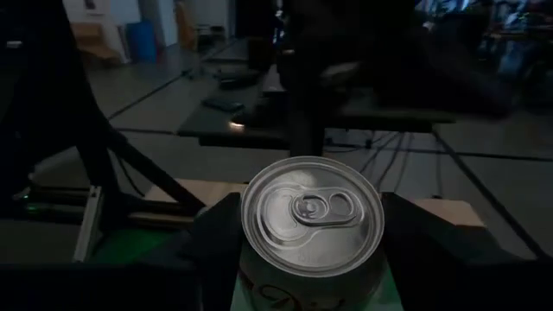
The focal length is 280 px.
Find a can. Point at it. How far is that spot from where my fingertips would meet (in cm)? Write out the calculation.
Where the fingertips would meet: at (305, 204), depth: about 10.9 cm
Can: at (314, 263), depth: about 9.0 cm
Ahead = object depth - fingertip depth = 9.0 - 10.9 = -1.9 cm
Right of the fingertips: about 0.1 cm
Down from the fingertips: about 1.6 cm
Straight-line distance = sqrt(ahead^2 + right^2 + down^2) = sqrt((-1.9)^2 + 0.1^2 + 1.6^2) = 2.5 cm
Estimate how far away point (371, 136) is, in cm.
300.8
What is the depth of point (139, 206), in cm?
61.4
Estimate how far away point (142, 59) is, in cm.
528.6
